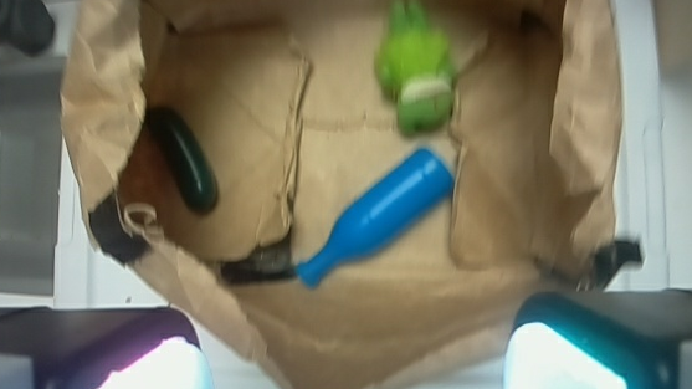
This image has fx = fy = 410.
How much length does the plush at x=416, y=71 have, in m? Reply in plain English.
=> Measured along its longest side, the plush at x=416, y=71 is about 0.086 m.
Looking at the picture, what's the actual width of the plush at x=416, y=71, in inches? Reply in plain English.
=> The plush at x=416, y=71 measures 1.9 in across.
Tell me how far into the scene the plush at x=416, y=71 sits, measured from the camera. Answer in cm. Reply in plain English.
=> Looking through the camera, the plush at x=416, y=71 is about 24.8 cm away.
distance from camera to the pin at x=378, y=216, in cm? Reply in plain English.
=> From the lens, the pin at x=378, y=216 is about 24.7 cm away.
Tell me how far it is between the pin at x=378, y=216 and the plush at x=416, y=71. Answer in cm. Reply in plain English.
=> The distance of the pin at x=378, y=216 from the plush at x=416, y=71 is about 9.1 cm.
